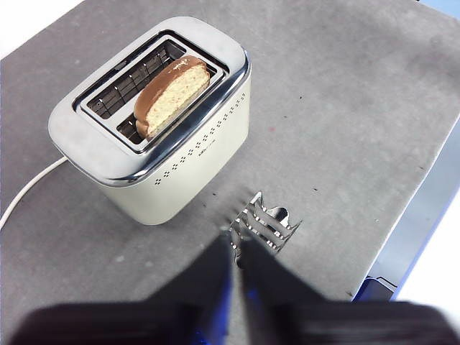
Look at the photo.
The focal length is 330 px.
Question: Which is narrower in reality: the toaster or the bread?
Answer: the bread

Question: For moving the toaster to the bread, state the direction in the image: up or down.
Answer: up

Question: Which way sideways should the toaster move so that it sits halfway across the photo horizontally?
Answer: right

